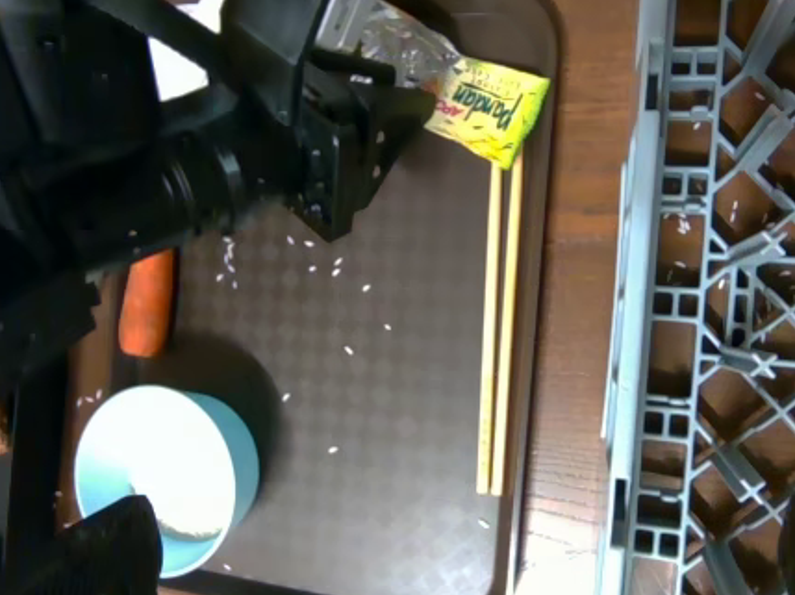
Operator: Tell me if the yellow-green snack wrapper would slide into a 10 cm opening without touching the sides. Answer yes or no.
Robot: Yes
Operator: Distance, the yellow-green snack wrapper @ [490, 95] to the carrot @ [143, 325] in cm?
Robot: Roughly 27.3 cm
Operator: From the camera, how far is the yellow-green snack wrapper in cm?
Robot: Roughly 35.9 cm
